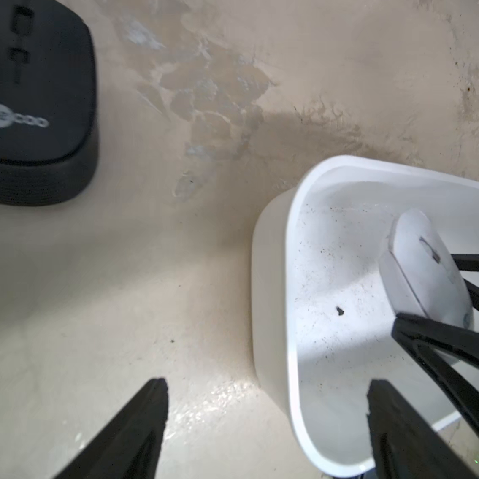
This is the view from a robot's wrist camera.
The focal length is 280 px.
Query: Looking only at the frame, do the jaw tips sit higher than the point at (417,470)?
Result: yes
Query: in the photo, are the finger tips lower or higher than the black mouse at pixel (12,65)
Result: lower
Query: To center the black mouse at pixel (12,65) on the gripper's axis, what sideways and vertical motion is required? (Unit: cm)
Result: 11.1 left, 9.4 up
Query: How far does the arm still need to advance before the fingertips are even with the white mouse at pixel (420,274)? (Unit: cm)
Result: 6.8
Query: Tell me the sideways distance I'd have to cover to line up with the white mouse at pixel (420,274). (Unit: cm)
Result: 8.2 right
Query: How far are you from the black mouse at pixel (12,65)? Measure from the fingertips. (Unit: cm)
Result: 16.4
